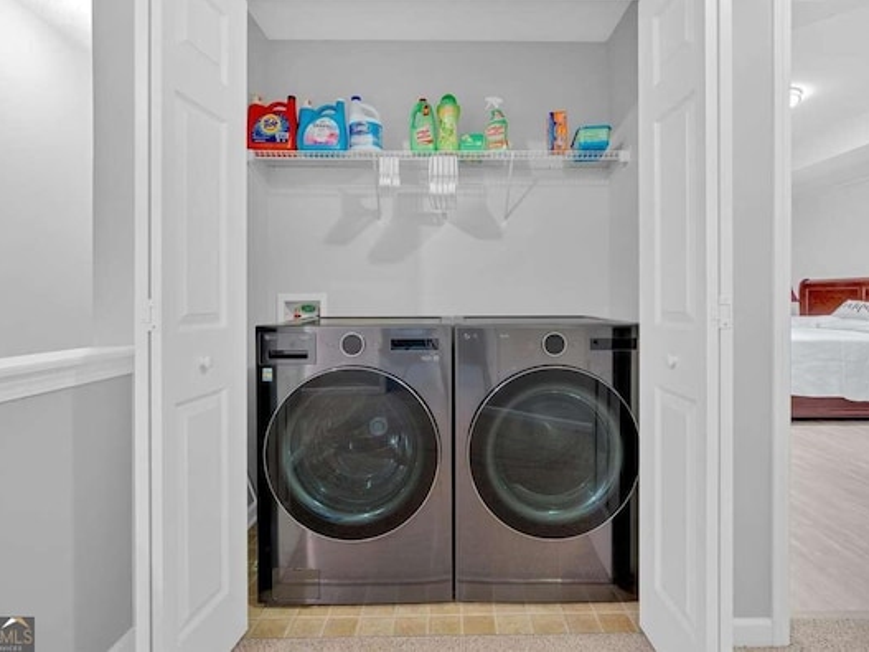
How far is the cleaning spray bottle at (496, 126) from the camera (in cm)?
240.8
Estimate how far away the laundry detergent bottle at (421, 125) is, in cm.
240.4
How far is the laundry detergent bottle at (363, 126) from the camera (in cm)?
239.1
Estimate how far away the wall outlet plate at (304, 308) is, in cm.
264.3
